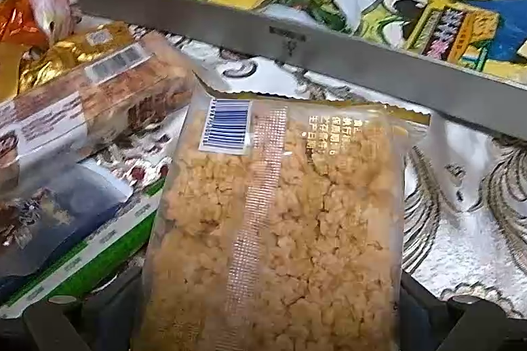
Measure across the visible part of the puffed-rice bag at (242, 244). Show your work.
Actual size ≈ 6.8 cm
Edge pixels: (152, 233), (399, 265)
Apparent size = √((399 - 152)² + (265 - 233)²) = 249 px
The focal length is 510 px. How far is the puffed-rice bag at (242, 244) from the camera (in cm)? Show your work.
Distance from the camera = focal length · actual size / apparent size = 510 · 6.8 / 249 = 13.9 cm
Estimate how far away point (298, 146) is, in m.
0.149
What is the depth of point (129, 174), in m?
0.244
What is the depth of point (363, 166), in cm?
14.4
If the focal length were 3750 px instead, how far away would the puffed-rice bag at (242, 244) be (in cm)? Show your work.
Distance from the camera = focal length · actual size / apparent size = 3750 · 6.8 / 249 = 102.4 cm
